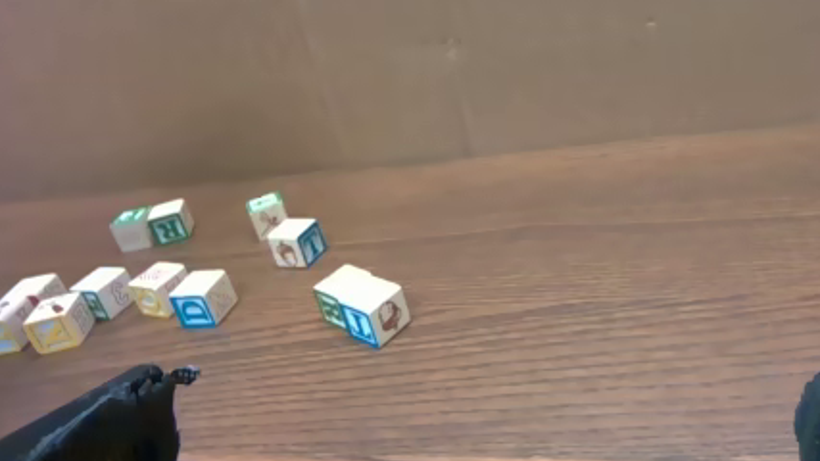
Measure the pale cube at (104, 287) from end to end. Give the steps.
Real span ≈ 3.8 cm
Opposite edges: (91, 273), (124, 309)
Apparent span = √((124 - 91)² + (309 - 273)²) = 49 px
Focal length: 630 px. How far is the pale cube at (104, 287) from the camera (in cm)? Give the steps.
Depth = focal length × real span / apparent span = 630 × 3.8 / 49 = 48.9 cm
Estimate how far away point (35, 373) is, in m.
0.443
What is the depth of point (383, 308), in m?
0.398
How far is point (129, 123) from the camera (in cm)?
73.4
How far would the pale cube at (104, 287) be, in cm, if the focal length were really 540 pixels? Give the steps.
Depth = focal length × real span / apparent span = 540 × 3.8 / 49 = 41.9 cm
